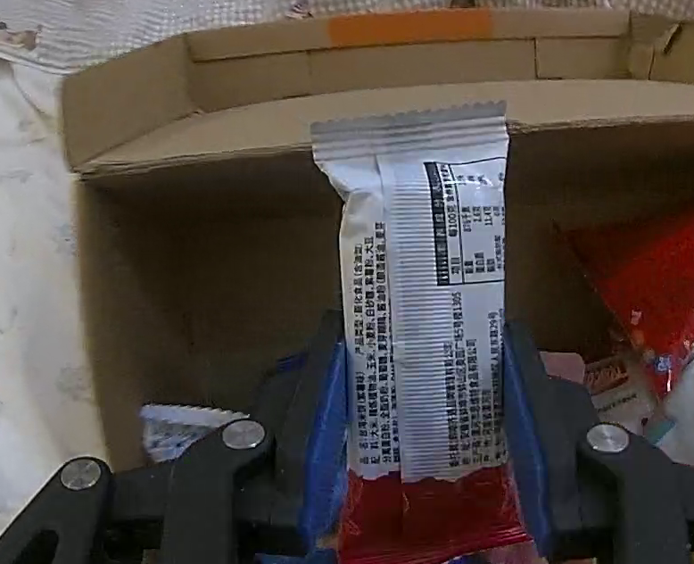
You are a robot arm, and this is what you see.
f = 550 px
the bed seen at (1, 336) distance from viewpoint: 0.291 m
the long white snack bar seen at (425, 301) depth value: 0.108 m
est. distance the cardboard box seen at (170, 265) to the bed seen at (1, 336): 0.167 m
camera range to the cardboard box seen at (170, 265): 0.217 m
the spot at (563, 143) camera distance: 0.161 m
